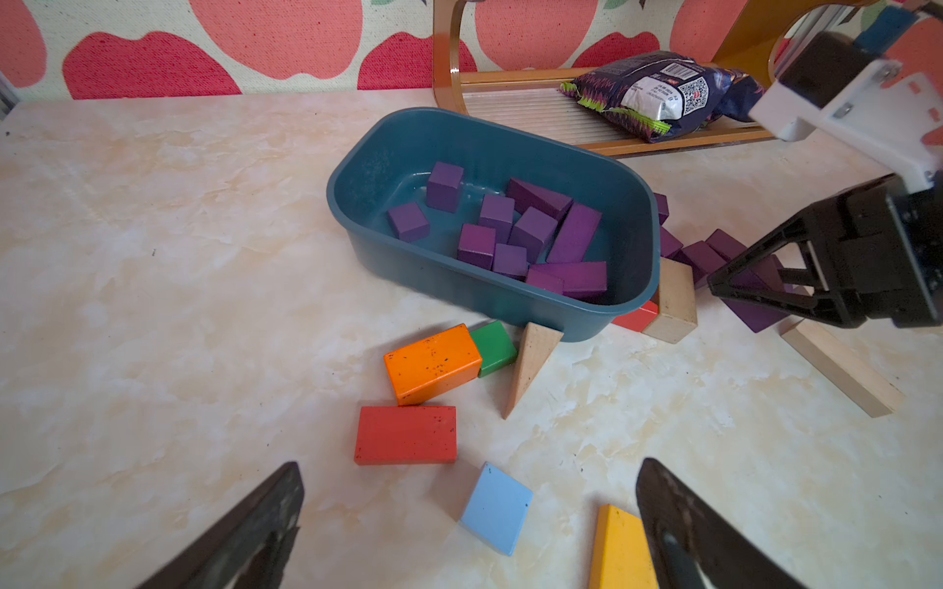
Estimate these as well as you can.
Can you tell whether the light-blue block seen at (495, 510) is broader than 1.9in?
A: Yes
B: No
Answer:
B: No
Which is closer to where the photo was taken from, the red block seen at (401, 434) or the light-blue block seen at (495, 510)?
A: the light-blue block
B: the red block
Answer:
A: the light-blue block
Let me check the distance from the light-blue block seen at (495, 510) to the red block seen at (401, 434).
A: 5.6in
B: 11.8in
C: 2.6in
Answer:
C: 2.6in
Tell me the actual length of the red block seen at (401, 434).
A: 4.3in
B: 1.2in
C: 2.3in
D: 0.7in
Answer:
C: 2.3in
